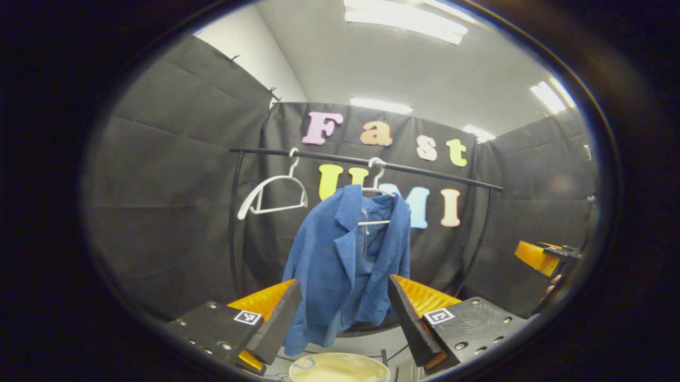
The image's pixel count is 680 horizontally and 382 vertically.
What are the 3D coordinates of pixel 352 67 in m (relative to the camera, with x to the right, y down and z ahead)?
(0.201, -2.693, 2.290)

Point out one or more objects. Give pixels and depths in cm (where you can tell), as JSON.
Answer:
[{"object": "round pale-rimmed laundry hamper", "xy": [340, 366]}, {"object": "blue corduroy jacket", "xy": [345, 260], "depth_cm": 32.7}, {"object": "white wire hanger", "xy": [378, 191]}]

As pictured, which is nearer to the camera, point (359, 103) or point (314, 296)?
point (314, 296)

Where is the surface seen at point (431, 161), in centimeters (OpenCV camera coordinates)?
(60.3, -25.1, 101.0)

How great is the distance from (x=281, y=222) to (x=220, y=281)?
2.142 feet

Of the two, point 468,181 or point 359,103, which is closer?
point 468,181

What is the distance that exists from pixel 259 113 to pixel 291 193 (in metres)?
0.829

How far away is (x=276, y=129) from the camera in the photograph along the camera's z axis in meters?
1.189

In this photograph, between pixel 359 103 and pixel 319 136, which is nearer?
pixel 319 136

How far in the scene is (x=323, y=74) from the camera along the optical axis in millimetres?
2683

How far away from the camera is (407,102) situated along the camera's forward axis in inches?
111.90

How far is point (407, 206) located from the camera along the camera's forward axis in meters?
0.520

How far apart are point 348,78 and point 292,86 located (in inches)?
47.33

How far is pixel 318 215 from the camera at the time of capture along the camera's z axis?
346 millimetres

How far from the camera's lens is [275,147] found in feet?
3.853

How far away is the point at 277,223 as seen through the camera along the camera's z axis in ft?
3.328

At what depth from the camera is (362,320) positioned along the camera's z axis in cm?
50.3

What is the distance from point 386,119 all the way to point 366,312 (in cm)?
135.2
